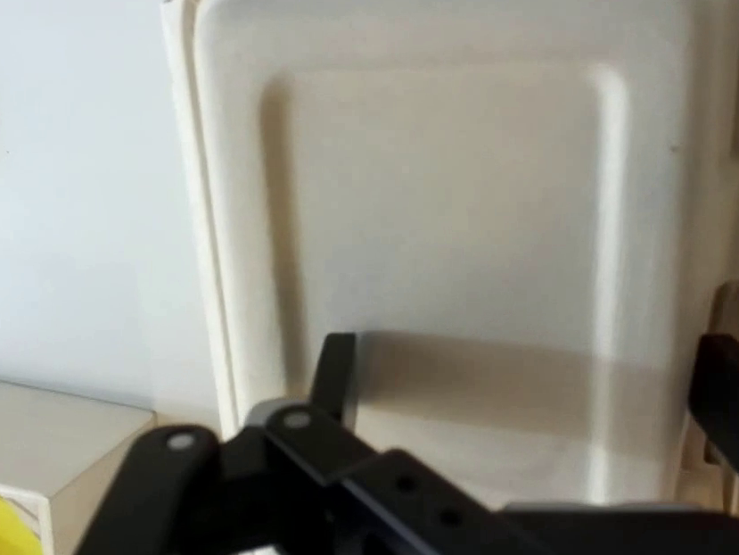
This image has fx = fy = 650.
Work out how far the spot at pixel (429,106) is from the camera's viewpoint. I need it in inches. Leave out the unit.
5.6

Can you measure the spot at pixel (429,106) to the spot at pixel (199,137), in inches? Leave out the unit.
2.4

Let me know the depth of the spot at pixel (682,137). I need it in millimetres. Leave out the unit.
131

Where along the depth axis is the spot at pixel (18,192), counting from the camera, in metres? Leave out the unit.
0.265

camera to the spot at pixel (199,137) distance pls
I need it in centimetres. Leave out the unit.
16.6

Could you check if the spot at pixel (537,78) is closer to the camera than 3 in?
no

